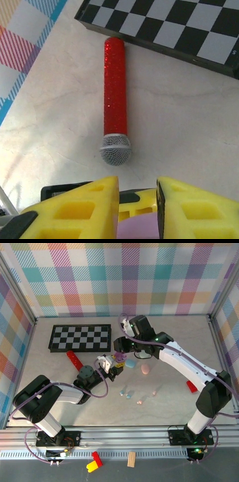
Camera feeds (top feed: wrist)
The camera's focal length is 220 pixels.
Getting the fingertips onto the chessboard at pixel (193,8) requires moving 8.8 centimetres right, 5.6 centimetres up and 30.0 centimetres forward.
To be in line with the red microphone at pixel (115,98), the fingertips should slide 3.5 centimetres left.
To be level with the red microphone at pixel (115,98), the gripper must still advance 27.2 centimetres.
